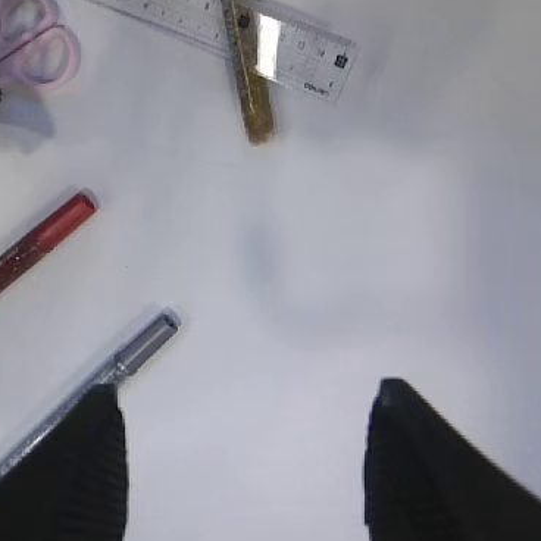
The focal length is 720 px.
<question>I need the offset from my fingertips to the pink-and-blue-handled scissors at pixel x=31, y=50 along my own left/right, up/down and forward/back axes.</question>
<answer>0.100 meters left, 0.014 meters up, 0.275 meters forward</answer>
